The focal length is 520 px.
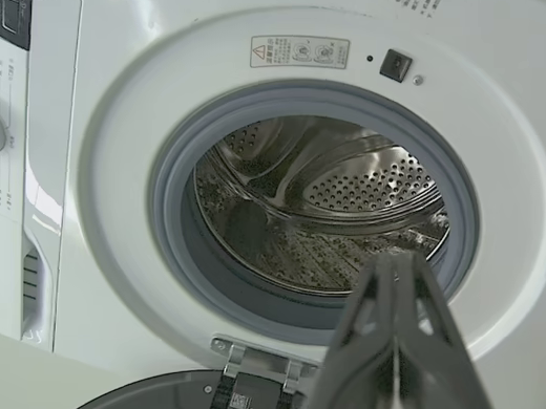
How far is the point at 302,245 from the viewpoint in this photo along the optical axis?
934 mm

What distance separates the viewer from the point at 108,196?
22.29 inches

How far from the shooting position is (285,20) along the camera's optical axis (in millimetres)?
428

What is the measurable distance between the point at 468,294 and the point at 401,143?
20.6 cm

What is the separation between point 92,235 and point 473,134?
1.306 feet

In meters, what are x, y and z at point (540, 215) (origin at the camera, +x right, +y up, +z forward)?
(0.261, -0.009, 0.477)

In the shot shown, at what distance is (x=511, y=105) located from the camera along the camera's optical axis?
41.2 cm

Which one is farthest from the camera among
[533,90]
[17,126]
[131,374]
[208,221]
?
[131,374]

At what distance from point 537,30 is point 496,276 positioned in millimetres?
268

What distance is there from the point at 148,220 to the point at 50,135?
0.118 metres

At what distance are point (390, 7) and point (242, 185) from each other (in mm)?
631

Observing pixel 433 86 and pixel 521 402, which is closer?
pixel 433 86

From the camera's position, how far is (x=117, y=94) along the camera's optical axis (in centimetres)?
49.3

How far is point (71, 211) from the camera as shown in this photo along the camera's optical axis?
0.570m

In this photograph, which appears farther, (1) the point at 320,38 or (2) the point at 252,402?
(2) the point at 252,402

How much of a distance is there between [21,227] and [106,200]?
0.098 m

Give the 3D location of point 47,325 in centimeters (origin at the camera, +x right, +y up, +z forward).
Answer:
(-26.2, -14.5, 67.8)

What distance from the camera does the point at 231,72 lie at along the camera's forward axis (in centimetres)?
46.6

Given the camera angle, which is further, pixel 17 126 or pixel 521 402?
pixel 521 402

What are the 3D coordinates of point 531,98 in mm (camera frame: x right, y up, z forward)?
(209, 89, 401)

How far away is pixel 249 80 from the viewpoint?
1.532ft

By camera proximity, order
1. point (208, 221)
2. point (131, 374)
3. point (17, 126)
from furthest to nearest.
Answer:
point (131, 374) > point (208, 221) > point (17, 126)

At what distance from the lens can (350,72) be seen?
0.445 metres
